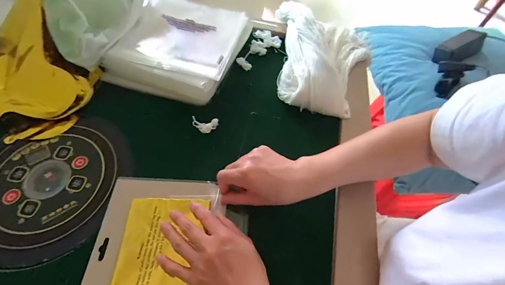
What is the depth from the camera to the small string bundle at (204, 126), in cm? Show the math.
Opposite edges: (192, 122), (218, 125)
Actual span across the view ≈ 4.4 cm
Span in pixels = √((218 − 192)² + (125 − 122)²) = 26 px
Focal length ≈ 260 px
Distance = focal length × actual span / span in pixels = 260 × 4.4 / 26 = 44.0 cm
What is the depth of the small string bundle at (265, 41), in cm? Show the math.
Opposite edges: (251, 42), (281, 42)
Actual span across the view ≈ 6.5 cm
Span in pixels = 281 − 251 = 30 px
Distance = focal length × actual span / span in pixels = 260 × 6.5 / 30 = 56.3 cm
